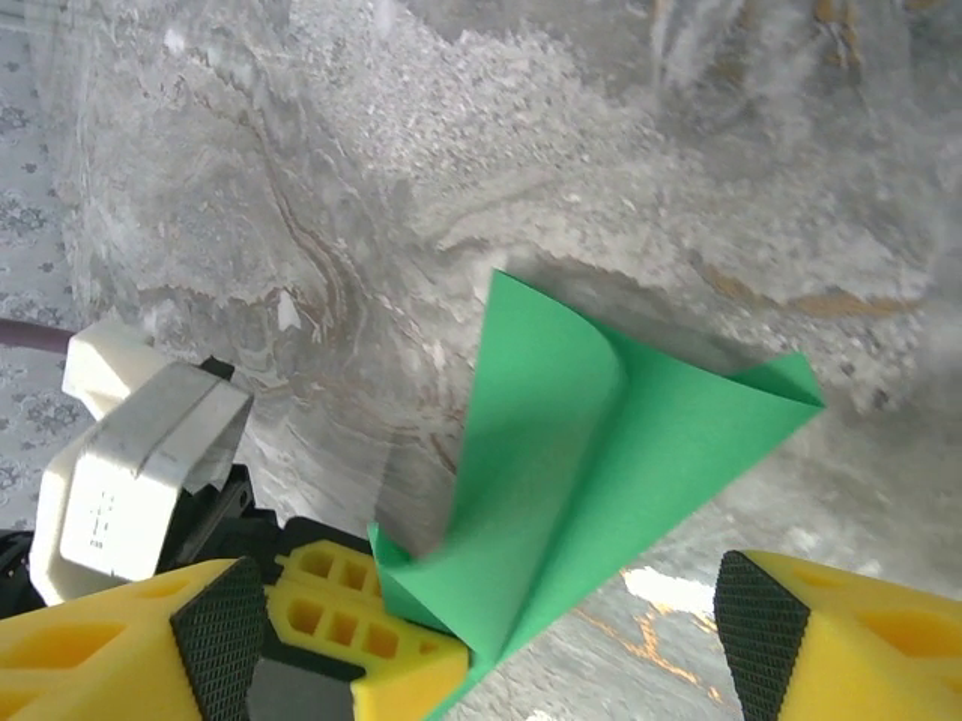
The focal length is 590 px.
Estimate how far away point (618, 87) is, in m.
0.125
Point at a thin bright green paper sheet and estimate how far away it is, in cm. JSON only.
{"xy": [598, 439], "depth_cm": 14.0}
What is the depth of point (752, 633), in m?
0.083
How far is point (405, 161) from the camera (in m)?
0.182
